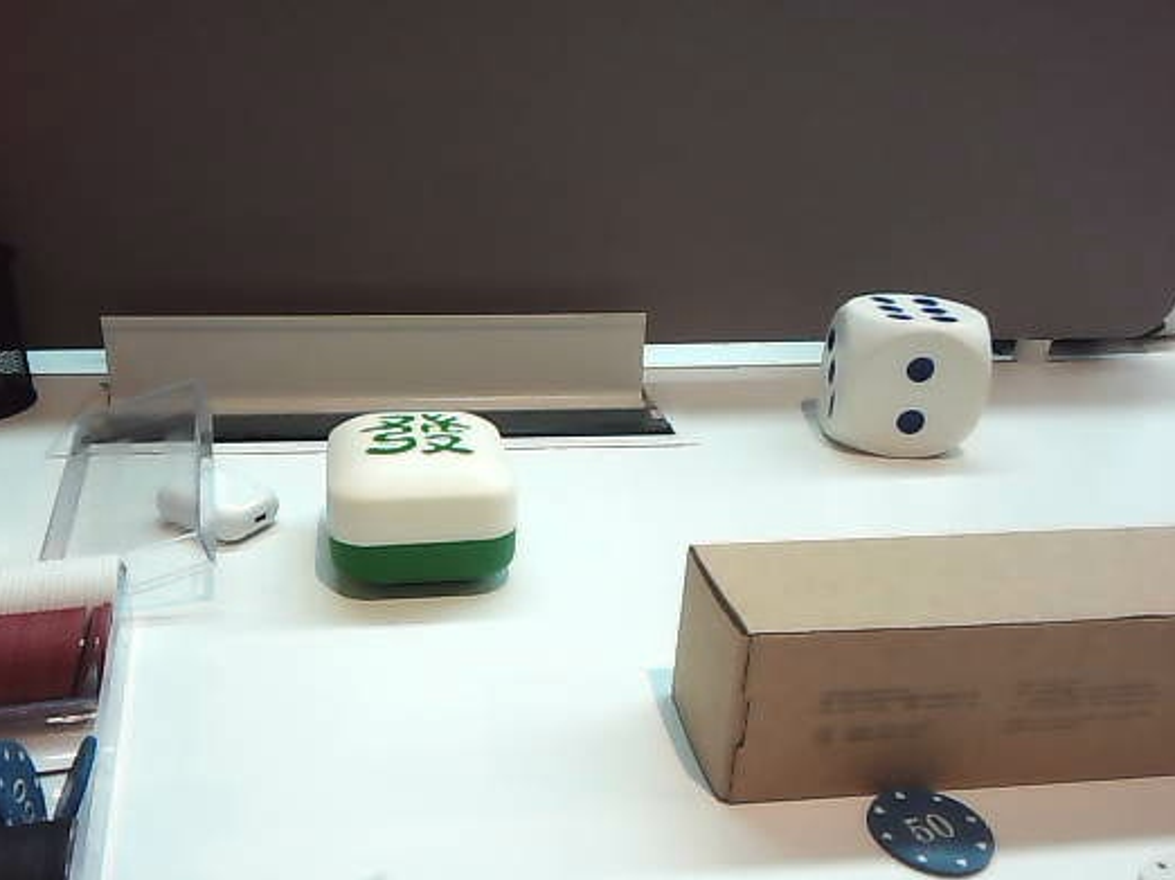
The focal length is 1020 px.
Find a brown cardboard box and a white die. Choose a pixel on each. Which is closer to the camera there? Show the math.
Brown cardboard box: at (1007, 658), depth ≈ 33.2 cm
White die: at (906, 365), depth ≈ 59.4 cm
Depths: 33.2 < 59.4
Answer: brown cardboard box
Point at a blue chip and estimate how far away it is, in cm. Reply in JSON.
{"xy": [921, 827], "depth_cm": 33.5}
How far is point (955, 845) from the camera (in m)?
0.328
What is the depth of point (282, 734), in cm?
37.7
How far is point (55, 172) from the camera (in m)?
0.654
